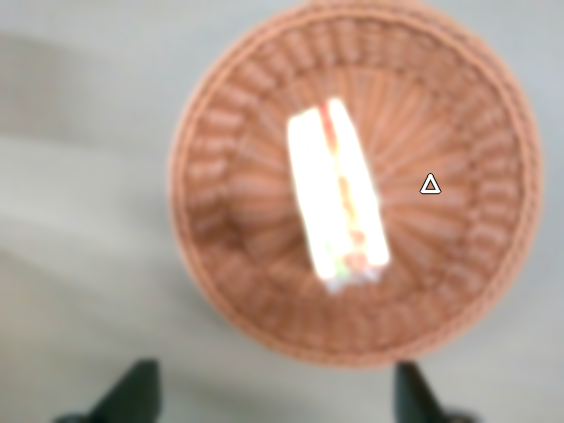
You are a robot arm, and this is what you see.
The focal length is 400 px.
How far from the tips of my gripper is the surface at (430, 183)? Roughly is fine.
235 millimeters
